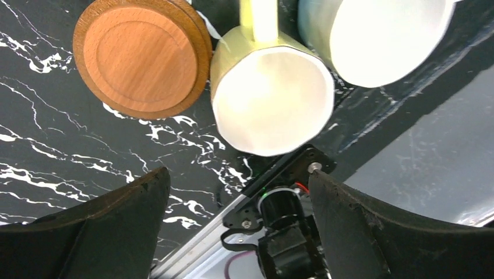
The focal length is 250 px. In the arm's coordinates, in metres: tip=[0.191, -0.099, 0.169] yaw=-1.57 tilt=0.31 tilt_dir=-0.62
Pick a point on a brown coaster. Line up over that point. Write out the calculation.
Brown coaster: pixel (143, 47)
Spot straight below the gripper: (229, 137)
Offset right in the image ≈ -0.058 m
Offset up in the image ≈ 0.045 m
Image right, in the arm's axes = (cos(yaw), sin(yaw)) = (cos(-1.57), sin(-1.57)) = (0.001, -1.000)
Image up, in the arm's axes = (-sin(yaw), cos(yaw)) = (1.000, 0.001)
Move = offset right * image right + offset up * image up = -0.058 * (0.001, -1.000) + 0.045 * (1.000, 0.001) = (0.045, 0.058) m
Goal = tip + move = (0.191, -0.099) + (0.045, 0.058) = (0.236, -0.041) m
Distance to move = sqrt(0.045^2 + 0.058^2) = 0.073 m
Lined up to begin with (within 0.02 m)? 0.073 >= 0.02, so no
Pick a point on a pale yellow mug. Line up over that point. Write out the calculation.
Pale yellow mug: pixel (273, 82)
Spot straight below the gripper: (229, 137)
Offset right in the image ≈ 0.029 m
Offset up in the image ≈ 0.039 m
Image right, in the arm's axes = (cos(yaw), sin(yaw)) = (cos(-1.57), sin(-1.57)) = (0.001, -1.000)
Image up, in the arm's axes = (-sin(yaw), cos(yaw)) = (1.000, 0.001)
Move = offset right * image right + offset up * image up = 0.029 * (0.001, -1.000) + 0.039 * (1.000, 0.001) = (0.039, -0.029) m
Goal = tip + move = (0.191, -0.099) + (0.039, -0.029) = (0.230, -0.128) m
Distance to move = sqrt(0.039^2 + (-0.029)^2) = 0.049 m
Lined up to begin with (within 0.02 m)? 0.049 >= 0.02, so no
